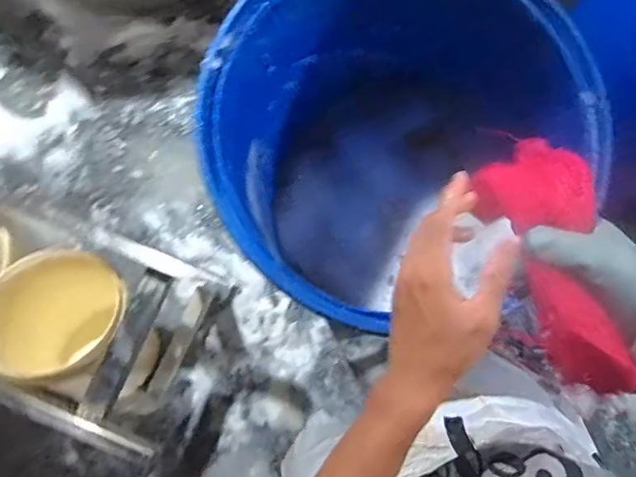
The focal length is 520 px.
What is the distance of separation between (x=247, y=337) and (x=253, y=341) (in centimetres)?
2.3

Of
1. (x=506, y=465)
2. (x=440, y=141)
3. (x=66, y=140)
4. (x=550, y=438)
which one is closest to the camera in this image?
(x=506, y=465)

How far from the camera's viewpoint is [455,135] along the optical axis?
1091mm

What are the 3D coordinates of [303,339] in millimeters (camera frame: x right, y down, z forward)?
(-40, 304, 1589)

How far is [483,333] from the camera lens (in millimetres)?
401

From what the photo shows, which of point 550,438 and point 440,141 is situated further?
point 440,141

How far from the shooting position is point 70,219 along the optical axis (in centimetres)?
162.9

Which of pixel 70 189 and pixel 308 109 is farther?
pixel 70 189

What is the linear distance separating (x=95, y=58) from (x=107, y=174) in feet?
1.391

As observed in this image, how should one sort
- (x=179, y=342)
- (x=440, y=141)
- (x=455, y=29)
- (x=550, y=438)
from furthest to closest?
(x=179, y=342)
(x=440, y=141)
(x=455, y=29)
(x=550, y=438)

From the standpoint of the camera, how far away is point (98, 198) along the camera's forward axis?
166.8 centimetres

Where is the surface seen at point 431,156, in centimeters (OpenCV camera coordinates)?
(25.6, -18.4, 114.1)

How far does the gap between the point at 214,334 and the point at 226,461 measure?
36.6 cm

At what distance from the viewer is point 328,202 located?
4.010 feet

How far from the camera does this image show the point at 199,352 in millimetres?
1561

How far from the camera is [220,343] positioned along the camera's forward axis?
1563 millimetres

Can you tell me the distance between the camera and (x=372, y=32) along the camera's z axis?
40.50 inches

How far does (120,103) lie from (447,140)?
3.717 feet

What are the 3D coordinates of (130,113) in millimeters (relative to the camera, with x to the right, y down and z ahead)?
(-594, -401, 1736)

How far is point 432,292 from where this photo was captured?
0.406 m

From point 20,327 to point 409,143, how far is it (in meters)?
1.079

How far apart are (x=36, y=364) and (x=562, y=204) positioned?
4.589 feet

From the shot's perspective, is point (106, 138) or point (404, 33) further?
point (106, 138)
